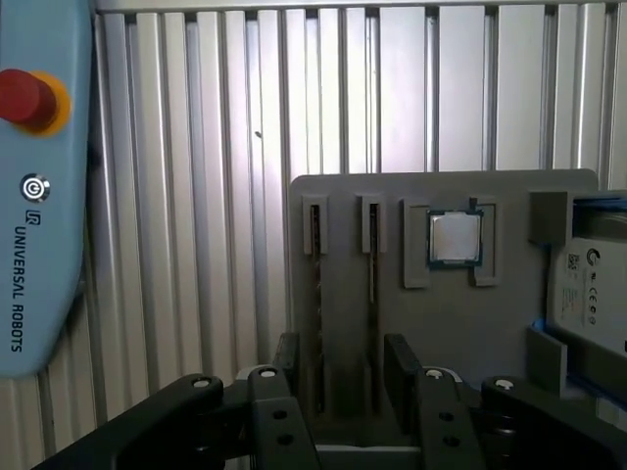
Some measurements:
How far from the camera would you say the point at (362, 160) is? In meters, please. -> 0.26 meters
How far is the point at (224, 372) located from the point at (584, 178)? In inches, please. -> 11 inches
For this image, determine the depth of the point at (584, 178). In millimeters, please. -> 258 millimeters
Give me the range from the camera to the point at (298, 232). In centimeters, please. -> 26 centimeters
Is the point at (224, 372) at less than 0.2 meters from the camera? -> no
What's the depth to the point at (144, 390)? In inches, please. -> 11 inches
